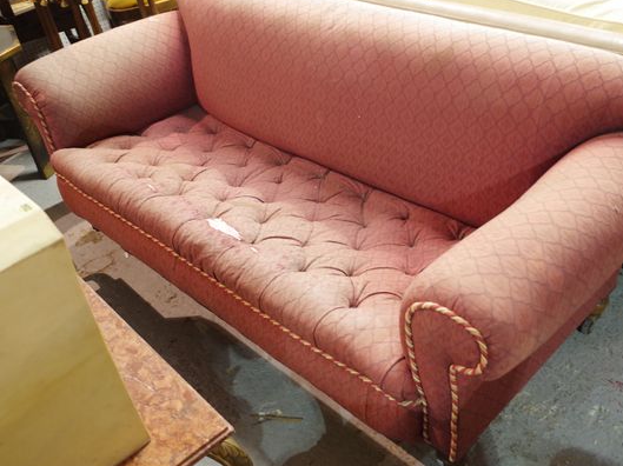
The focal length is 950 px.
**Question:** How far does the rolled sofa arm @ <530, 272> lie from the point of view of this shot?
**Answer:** 6.8 ft

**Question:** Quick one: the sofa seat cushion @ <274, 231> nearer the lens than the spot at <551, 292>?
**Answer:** no

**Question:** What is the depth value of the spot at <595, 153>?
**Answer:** 7.6 ft

